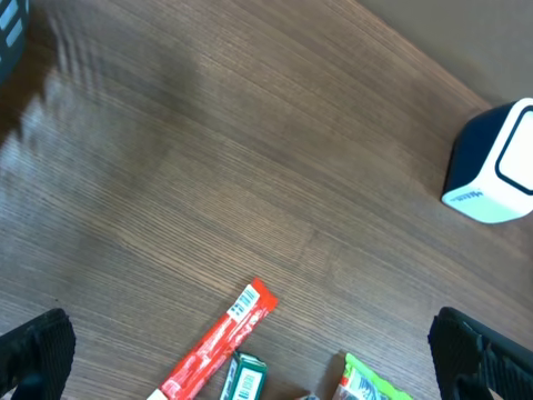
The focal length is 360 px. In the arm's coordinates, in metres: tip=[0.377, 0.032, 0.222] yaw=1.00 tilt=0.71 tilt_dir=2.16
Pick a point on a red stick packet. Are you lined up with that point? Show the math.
Red stick packet: at (221, 338)
Going straight down, the gripper lands at: (164, 286)
Error right in the image ≈ 0.051 m
Error up in the image ≈ -0.046 m
Image right, in the arm's axes = (cos(yaw), sin(yaw)) = (cos(1.00), sin(1.00)) = (0.540, 0.841)
Image up, in the arm's axes = (-sin(yaw), cos(yaw)) = (-0.841, 0.540)
Move = error right · image right + error up · image up = 0.051 · (0.540, 0.841) + (-0.046) · (-0.841, 0.540) = (0.066, 0.018) m
Goal = tip + move = (0.377, 0.032) + (0.066, 0.018) = (0.443, 0.050) m
Distance to move = √(0.066² + 0.018²) = 0.068 m
Lined up (within 0.02 m)? 0.068 ≥ 0.02, so no
